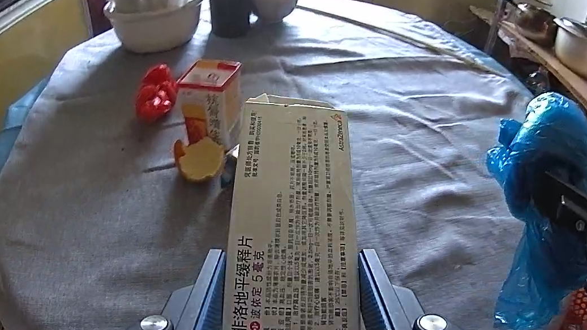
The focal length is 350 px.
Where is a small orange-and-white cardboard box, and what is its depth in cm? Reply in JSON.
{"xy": [209, 101], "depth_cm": 31.9}
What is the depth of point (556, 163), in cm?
14.0
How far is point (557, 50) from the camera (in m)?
0.738
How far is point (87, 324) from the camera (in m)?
0.213
